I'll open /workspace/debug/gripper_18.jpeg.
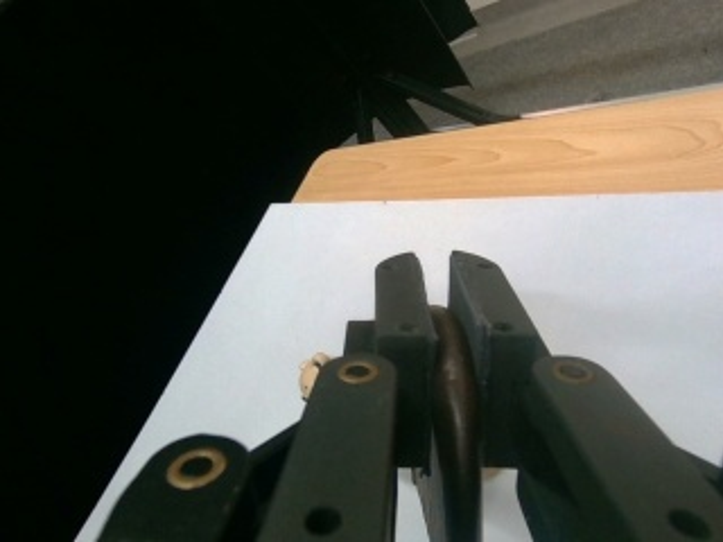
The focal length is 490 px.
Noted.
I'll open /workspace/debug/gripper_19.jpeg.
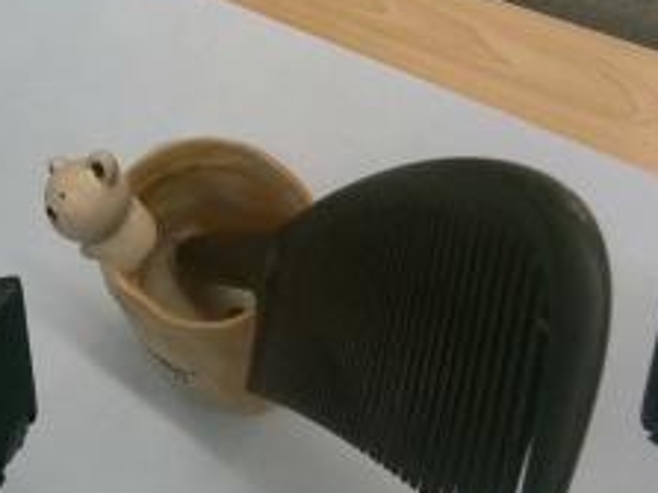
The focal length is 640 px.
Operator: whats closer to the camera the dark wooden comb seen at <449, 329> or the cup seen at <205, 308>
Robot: dark wooden comb
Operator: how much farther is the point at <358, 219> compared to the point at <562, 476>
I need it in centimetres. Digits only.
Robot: 5.7
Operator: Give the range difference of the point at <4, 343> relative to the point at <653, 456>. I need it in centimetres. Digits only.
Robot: -14.9
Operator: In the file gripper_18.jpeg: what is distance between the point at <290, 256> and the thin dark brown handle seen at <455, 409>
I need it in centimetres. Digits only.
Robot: 45.1
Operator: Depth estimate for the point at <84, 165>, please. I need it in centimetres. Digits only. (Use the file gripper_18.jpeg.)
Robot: 104.2
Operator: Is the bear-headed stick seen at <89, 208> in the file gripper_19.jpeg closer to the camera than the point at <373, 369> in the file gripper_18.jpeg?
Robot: No.
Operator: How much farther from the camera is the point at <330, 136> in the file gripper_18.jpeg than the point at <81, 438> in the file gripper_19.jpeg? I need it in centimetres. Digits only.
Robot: 118.0
